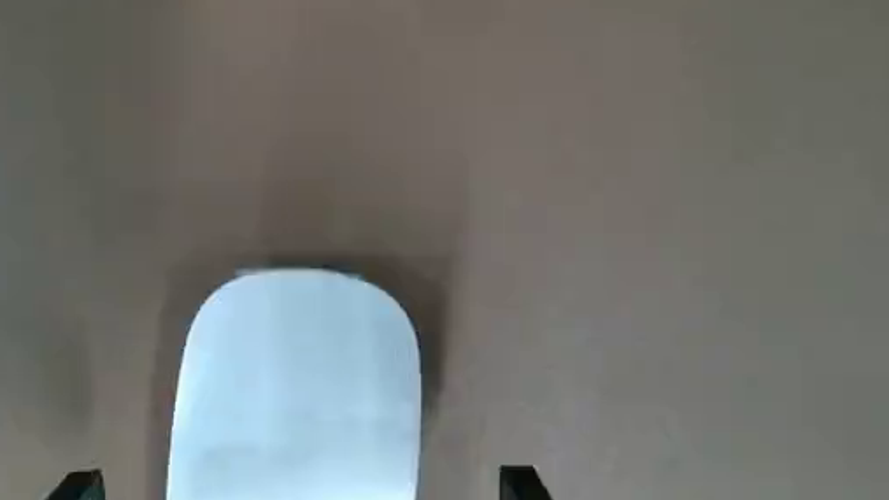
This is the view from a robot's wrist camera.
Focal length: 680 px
To get my fingers lined up with the white mouse at (291, 497), which way and how far do I move sideways? Reply in plain English. Laterally, the white mouse at (291, 497) lies away from the gripper tips by 0.004 metres to the left.
